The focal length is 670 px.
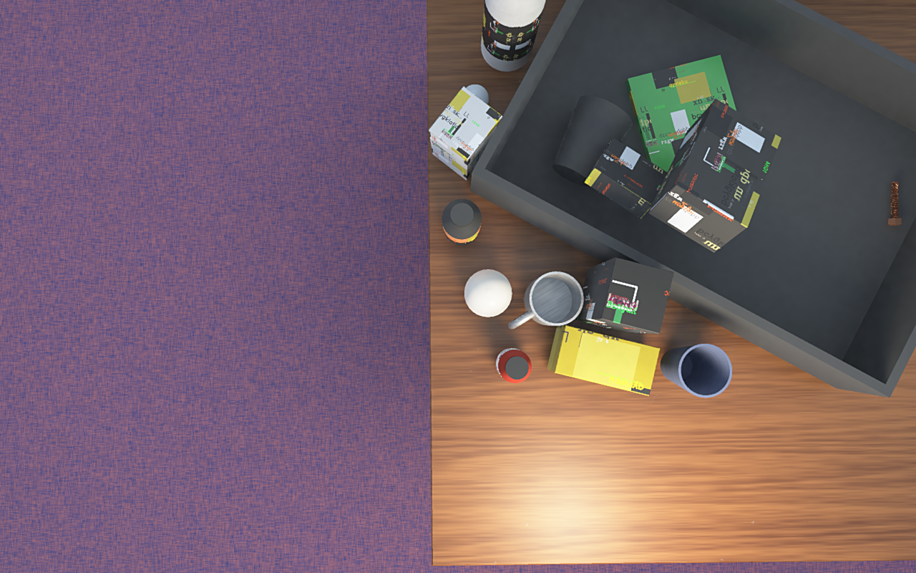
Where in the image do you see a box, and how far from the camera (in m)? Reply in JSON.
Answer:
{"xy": [715, 177], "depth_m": 0.798}

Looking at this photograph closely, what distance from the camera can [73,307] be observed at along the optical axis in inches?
68.96

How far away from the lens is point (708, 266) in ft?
3.191

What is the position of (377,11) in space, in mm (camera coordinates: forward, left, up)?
(1794, 215, 734)

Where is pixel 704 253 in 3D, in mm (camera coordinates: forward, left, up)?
(974, -358, 48)

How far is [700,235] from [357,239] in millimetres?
1093

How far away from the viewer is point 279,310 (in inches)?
68.93

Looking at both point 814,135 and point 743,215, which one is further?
point 814,135

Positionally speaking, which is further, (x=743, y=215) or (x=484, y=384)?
(x=484, y=384)

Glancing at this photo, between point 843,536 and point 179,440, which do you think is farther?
point 179,440

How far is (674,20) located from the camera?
3.256ft

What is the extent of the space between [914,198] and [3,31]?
212.2 cm

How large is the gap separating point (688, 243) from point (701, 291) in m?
0.141

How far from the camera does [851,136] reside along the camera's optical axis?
983mm

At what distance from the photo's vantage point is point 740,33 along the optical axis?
97.6 cm

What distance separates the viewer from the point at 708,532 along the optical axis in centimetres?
95.5

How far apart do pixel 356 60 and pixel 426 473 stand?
3.613 ft

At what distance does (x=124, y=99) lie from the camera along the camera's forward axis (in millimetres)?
1781
